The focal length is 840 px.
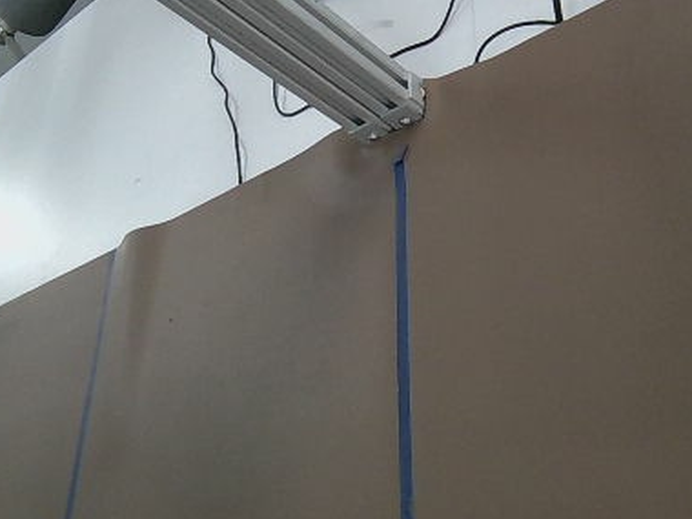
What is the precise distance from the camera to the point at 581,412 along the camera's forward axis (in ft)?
1.551

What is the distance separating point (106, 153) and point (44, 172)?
19.4cm

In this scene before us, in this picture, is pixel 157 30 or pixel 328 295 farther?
pixel 157 30

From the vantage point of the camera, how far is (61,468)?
829mm

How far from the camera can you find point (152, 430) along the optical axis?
0.747 meters

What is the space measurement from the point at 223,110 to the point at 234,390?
49.0 centimetres

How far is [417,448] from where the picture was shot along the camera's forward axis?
541 mm

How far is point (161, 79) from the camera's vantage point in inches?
48.34

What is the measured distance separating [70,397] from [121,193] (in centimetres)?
39.6

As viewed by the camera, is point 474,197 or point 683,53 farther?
point 474,197

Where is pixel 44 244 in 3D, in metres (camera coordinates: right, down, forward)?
(-0.460, -0.023, 1.295)

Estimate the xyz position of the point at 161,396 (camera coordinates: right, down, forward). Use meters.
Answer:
(-0.164, 0.121, 0.756)

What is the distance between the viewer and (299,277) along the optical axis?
683 mm

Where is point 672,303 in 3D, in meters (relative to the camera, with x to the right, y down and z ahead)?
(0.179, 0.024, 0.458)

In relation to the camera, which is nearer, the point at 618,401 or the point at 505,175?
the point at 618,401

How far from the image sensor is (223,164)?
102.7 centimetres

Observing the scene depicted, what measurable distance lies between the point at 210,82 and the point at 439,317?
26.17 inches

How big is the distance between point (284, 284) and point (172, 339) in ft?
0.483

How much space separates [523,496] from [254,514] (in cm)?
22.7

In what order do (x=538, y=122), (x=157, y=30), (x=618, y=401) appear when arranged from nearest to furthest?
(x=618, y=401), (x=538, y=122), (x=157, y=30)

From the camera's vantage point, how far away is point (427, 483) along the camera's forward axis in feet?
1.732

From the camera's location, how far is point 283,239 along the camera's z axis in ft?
2.349

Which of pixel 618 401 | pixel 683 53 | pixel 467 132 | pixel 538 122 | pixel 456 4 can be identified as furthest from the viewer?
pixel 456 4
